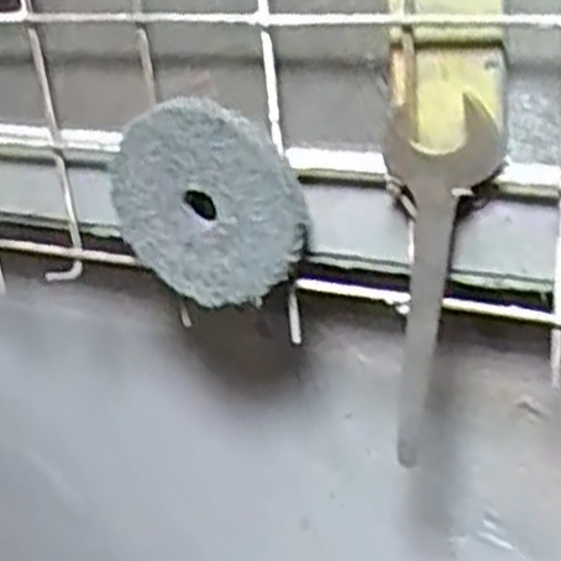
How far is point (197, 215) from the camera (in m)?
0.41
